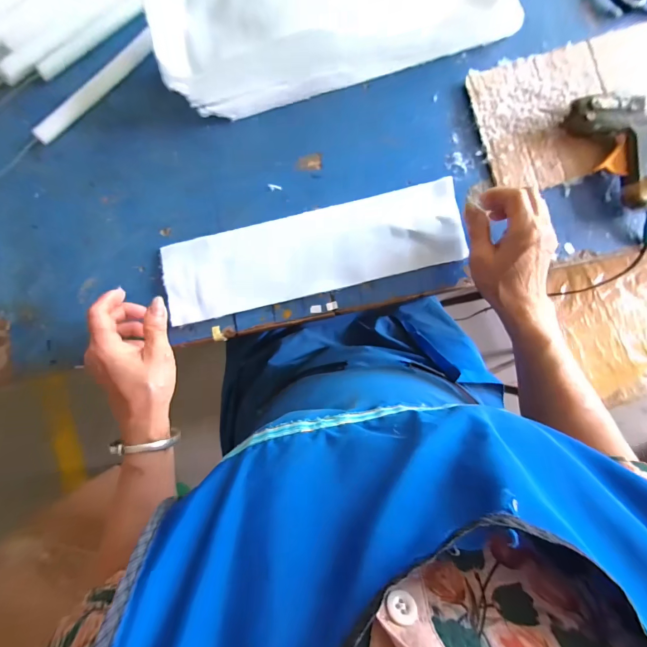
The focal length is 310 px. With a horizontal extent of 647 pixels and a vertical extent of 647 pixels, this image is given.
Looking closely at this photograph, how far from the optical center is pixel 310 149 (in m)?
0.36

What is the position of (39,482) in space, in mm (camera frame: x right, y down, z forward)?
(-1211, 677, 1269)

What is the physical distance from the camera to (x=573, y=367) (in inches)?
11.86

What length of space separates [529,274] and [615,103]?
0.720 feet

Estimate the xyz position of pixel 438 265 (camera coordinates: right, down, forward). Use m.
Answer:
(0.130, -0.066, 0.353)

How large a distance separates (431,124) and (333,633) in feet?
1.47

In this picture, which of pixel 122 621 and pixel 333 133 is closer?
pixel 122 621

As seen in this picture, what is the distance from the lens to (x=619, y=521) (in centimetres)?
15.6

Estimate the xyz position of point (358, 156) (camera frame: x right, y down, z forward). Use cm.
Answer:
(4.0, -19.5, 36.2)

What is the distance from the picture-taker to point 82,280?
0.34 meters

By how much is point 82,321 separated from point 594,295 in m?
0.81

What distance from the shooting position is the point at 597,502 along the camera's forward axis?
0.545 feet

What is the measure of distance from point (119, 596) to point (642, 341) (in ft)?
2.63

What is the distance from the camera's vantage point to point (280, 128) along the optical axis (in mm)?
360

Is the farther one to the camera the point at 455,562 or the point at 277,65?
the point at 277,65

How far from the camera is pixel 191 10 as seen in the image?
294mm

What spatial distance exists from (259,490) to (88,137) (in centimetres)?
42.4

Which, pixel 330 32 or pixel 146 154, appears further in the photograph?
pixel 146 154

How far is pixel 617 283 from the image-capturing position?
1.924 feet

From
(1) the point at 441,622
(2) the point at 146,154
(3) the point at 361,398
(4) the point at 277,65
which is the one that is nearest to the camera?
(1) the point at 441,622

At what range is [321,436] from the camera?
216 mm

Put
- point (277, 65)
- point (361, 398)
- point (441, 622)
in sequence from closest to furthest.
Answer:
1. point (441, 622)
2. point (361, 398)
3. point (277, 65)

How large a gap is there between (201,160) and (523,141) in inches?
14.43
